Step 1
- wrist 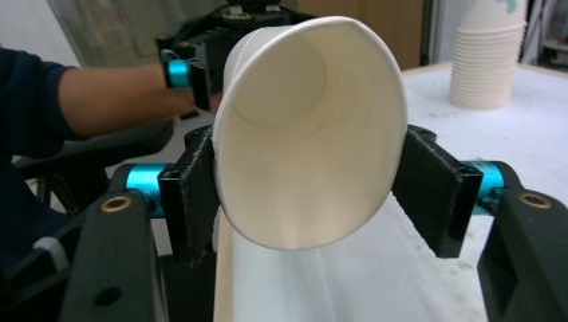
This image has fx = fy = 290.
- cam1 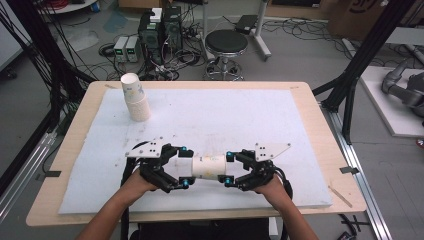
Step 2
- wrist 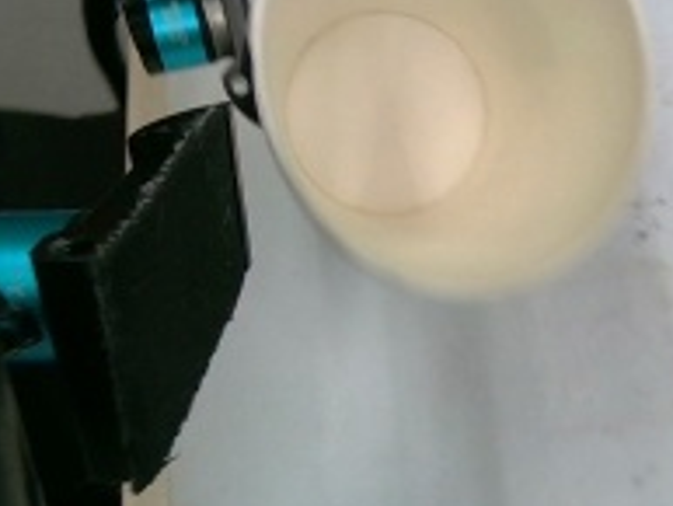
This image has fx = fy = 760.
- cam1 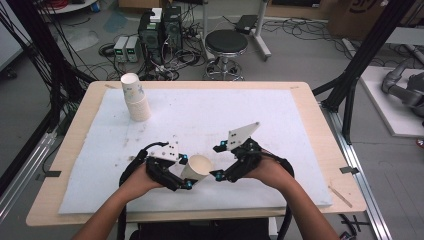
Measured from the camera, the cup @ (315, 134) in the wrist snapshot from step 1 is 14.9 cm away.
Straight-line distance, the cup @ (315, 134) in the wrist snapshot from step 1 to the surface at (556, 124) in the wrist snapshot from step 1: 34.6 cm.
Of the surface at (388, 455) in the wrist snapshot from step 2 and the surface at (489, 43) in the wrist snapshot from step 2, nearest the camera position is the surface at (489, 43) in the wrist snapshot from step 2.
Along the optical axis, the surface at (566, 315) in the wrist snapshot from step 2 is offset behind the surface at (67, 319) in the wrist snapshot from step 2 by 13.7 cm.
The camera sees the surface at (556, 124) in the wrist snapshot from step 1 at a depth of 32.9 cm.
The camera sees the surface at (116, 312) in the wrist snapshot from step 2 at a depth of 7.7 cm.
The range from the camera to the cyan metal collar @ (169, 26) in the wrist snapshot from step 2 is 15.0 cm.
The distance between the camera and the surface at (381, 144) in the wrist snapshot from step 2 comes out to 16.2 cm.
